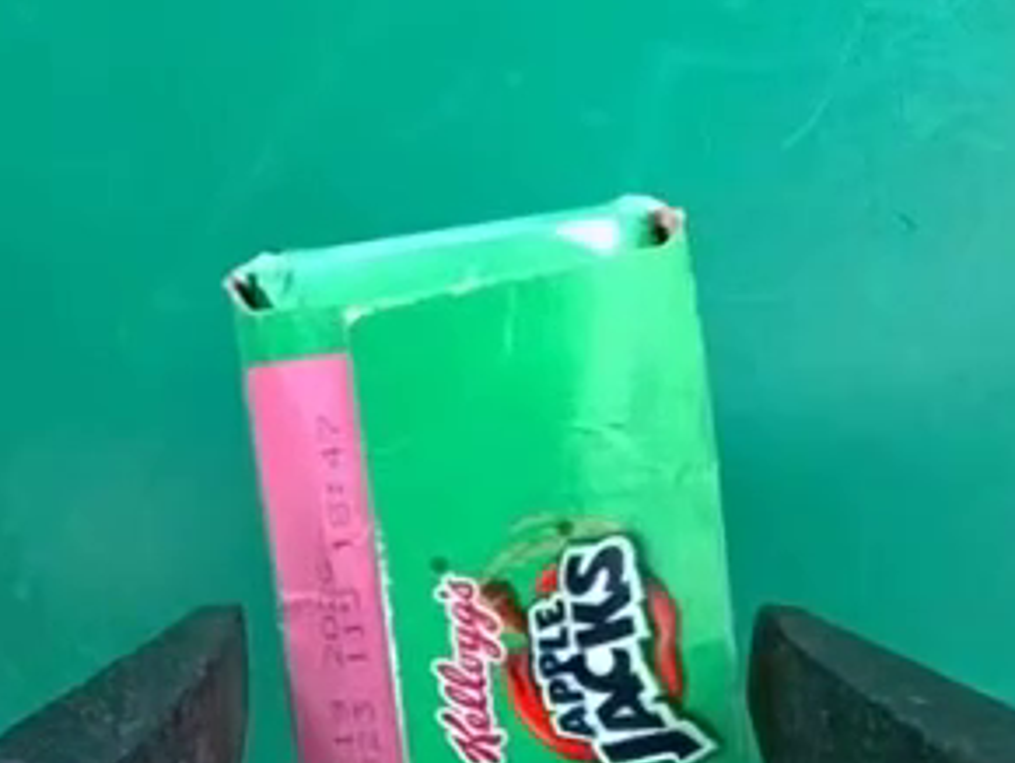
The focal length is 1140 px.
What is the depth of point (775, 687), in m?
0.100
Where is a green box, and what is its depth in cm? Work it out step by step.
Position in the image: (477, 362)
Edges: (291, 672), (728, 616)
Size in pixels = sqrt((728 - 291)^2 + (672 - 616)^2) = 441 px
True size: about 4.2 cm
Distance = focal length * true size / size in pixels = 1140 * 4.2 / 441 = 10.9 cm
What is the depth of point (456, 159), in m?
0.226
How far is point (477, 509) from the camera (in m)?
0.102
